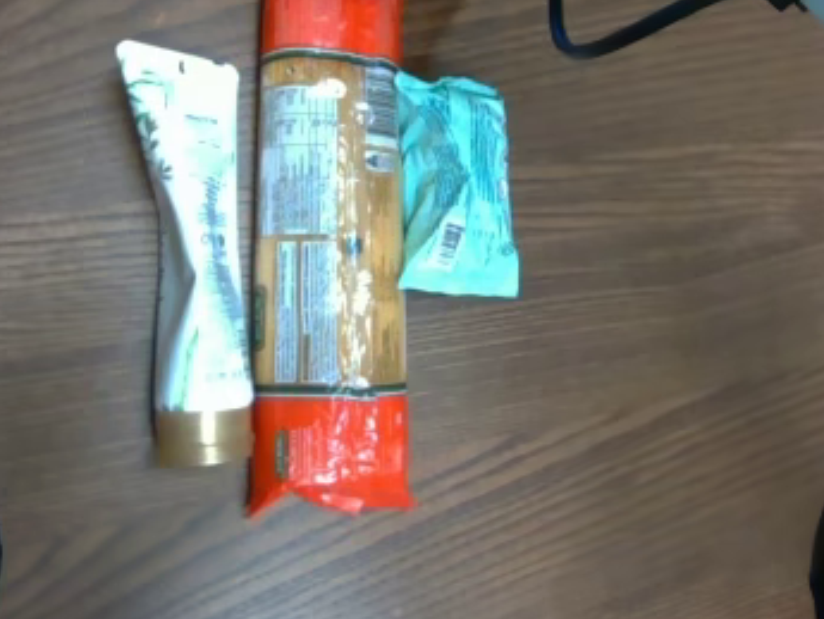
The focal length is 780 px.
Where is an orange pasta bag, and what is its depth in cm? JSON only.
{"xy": [328, 299], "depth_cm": 40.5}
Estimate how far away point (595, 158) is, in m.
0.508
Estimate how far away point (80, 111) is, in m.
0.416
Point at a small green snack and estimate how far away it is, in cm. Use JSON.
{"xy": [462, 244], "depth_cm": 43.8}
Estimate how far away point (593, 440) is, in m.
0.482
